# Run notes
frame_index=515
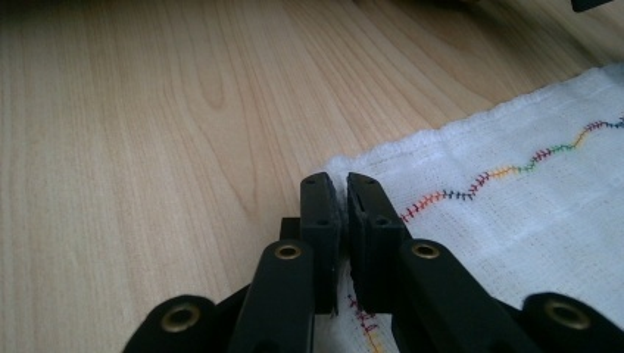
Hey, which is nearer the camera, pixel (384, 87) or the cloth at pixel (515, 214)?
the cloth at pixel (515, 214)
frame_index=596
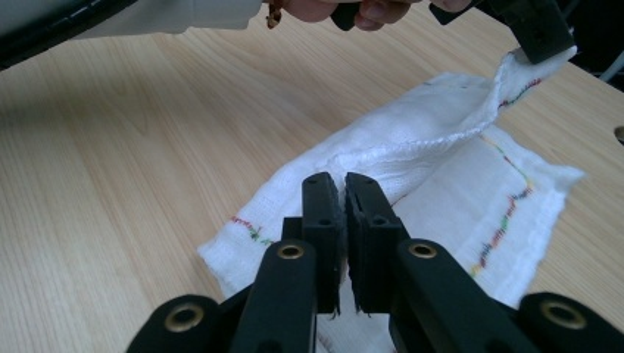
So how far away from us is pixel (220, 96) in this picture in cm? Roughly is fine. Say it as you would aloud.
twenty-six centimetres
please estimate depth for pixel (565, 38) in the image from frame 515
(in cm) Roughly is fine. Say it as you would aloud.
eighteen centimetres
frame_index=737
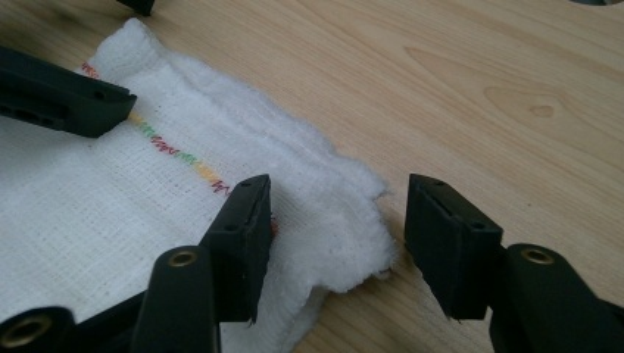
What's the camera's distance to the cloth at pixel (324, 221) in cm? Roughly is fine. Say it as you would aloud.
nine centimetres
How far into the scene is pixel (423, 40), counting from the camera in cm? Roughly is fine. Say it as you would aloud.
fifteen centimetres
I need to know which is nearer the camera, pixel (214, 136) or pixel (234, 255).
pixel (234, 255)
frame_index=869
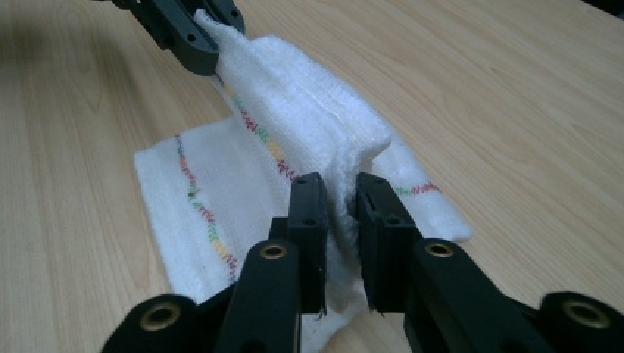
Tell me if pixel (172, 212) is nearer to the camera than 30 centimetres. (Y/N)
Y
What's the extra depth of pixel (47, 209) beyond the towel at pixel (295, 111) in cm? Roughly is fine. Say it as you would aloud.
seven centimetres
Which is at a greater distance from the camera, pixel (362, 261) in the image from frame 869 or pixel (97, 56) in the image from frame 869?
pixel (97, 56) in the image from frame 869
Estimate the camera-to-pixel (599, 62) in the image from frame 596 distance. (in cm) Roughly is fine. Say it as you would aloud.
one hundred seventy-one centimetres
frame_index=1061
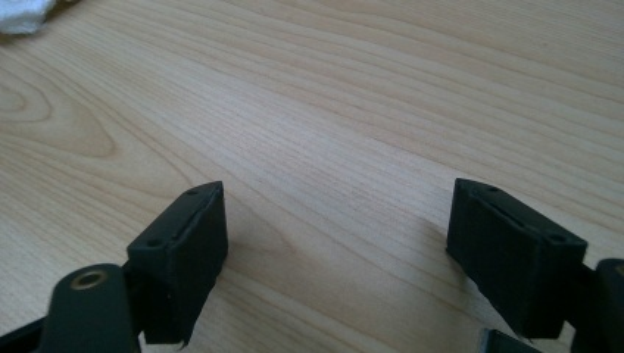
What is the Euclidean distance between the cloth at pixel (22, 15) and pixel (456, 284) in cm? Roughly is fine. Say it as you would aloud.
twenty-two centimetres
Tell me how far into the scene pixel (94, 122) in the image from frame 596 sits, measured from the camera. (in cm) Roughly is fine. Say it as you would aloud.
twenty-three centimetres
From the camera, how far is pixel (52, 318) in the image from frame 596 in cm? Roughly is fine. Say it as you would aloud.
fifteen centimetres
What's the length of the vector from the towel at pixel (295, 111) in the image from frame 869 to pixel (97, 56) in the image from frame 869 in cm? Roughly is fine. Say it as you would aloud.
twenty-four centimetres
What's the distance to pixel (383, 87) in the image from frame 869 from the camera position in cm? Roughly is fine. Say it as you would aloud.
twenty-five centimetres
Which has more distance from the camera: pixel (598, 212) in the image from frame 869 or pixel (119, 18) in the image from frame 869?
pixel (119, 18) in the image from frame 869
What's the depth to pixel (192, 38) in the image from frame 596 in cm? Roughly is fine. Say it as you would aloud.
thirty-one centimetres
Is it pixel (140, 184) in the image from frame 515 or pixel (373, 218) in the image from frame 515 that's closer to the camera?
pixel (373, 218) in the image from frame 515
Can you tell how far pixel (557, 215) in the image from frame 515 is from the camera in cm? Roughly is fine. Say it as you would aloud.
eleven centimetres
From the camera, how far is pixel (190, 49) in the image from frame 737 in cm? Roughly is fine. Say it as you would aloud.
fifteen centimetres
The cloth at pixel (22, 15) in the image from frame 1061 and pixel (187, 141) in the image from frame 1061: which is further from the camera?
the cloth at pixel (22, 15) in the image from frame 1061
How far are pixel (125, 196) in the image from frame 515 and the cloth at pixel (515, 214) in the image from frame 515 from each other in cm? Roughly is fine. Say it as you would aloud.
thirteen centimetres
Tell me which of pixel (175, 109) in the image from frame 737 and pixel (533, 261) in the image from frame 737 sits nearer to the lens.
pixel (533, 261) in the image from frame 737
